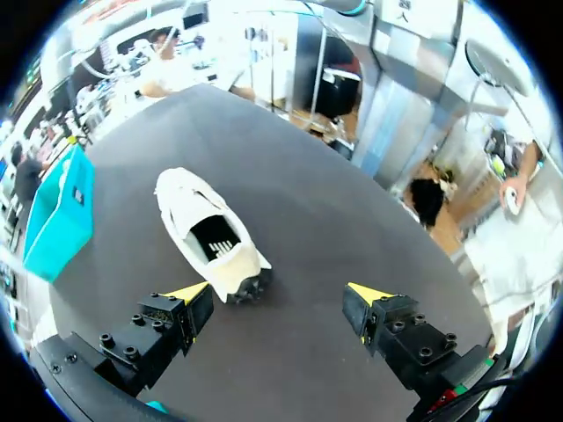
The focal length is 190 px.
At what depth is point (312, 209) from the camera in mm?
352

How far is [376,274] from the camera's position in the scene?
0.286 meters

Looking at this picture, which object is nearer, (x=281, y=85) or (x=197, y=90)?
(x=197, y=90)

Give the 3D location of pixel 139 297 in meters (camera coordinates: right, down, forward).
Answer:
(-0.254, 0.149, 0.241)

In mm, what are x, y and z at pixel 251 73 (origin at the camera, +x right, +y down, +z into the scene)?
(-236, -1170, 1195)

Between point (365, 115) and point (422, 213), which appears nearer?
point (365, 115)

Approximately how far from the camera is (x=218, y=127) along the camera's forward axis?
1.611ft

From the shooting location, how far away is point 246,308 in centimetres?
25.5

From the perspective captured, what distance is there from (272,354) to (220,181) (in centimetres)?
34.2

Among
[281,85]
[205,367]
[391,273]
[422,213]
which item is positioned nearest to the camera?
[205,367]

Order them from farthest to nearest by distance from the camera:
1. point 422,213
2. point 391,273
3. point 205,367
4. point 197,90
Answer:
1. point 422,213
2. point 197,90
3. point 391,273
4. point 205,367

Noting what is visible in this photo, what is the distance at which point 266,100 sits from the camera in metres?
1.819

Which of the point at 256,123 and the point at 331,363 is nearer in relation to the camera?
the point at 331,363

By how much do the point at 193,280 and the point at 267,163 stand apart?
0.955 feet

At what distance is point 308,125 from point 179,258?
194.8cm

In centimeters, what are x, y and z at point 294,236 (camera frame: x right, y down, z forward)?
(2.5, 3.8, 32.1)

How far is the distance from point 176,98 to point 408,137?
1.002 metres

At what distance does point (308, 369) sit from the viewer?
20.4 centimetres

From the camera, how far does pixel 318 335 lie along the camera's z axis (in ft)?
0.770

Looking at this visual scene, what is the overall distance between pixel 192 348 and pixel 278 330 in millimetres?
142

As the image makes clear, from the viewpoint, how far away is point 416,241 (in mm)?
321

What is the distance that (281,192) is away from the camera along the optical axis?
1.218 feet

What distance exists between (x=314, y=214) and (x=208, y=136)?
1.215ft
